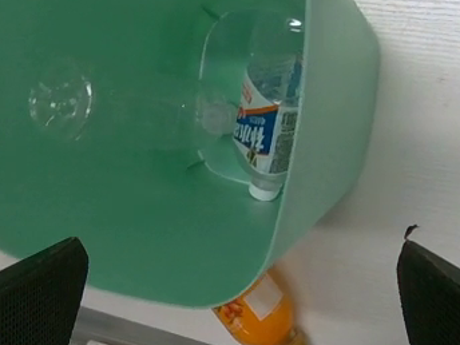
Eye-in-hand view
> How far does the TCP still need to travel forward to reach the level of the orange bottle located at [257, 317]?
Close to 5.0 in.
